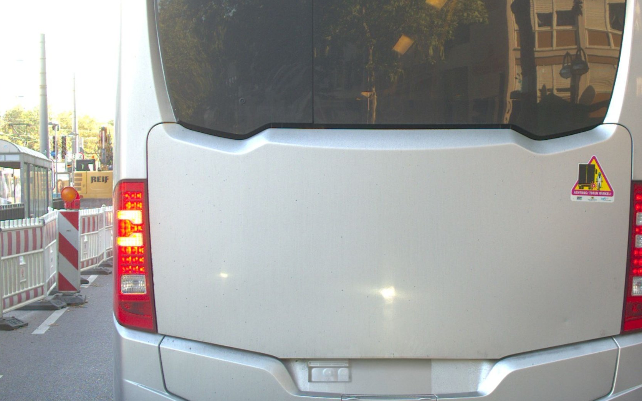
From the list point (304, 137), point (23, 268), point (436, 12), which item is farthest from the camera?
point (23, 268)

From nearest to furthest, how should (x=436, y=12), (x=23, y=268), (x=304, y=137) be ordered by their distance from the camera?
(x=436, y=12)
(x=304, y=137)
(x=23, y=268)

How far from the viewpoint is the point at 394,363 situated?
19.1ft

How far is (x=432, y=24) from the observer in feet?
18.9

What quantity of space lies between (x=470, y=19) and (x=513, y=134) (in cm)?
53

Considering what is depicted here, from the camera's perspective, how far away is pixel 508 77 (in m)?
5.79

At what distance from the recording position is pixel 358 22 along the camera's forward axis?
227 inches

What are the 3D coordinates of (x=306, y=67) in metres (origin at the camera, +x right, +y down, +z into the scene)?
(-0.06, -0.58, 5.78)

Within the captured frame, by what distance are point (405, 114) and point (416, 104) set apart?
2.6 inches

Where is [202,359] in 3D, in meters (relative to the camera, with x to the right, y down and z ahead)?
(-0.52, 0.70, 5.81)

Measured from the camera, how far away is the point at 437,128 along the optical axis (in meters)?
5.76

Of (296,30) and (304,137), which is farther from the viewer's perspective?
(304,137)

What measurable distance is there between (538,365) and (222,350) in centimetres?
139

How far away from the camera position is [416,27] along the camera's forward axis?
18.8ft

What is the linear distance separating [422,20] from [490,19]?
295mm

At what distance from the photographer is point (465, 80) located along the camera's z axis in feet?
19.0

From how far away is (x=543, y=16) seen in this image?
5.72m

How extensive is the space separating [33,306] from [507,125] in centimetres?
992

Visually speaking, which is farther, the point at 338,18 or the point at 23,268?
the point at 23,268

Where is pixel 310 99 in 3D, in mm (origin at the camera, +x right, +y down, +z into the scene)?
(-48, -441, 5797)

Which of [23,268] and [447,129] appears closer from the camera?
[447,129]

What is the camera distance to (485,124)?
5759 millimetres

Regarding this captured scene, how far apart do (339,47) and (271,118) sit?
43 cm
